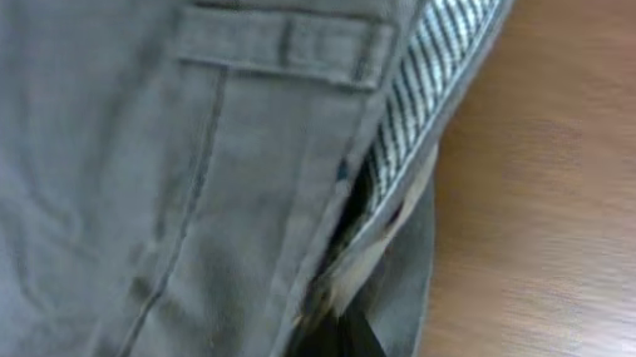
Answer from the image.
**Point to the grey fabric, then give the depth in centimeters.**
(192, 144), 12.5 centimetres

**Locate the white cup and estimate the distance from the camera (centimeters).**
I can't spot any white cup.

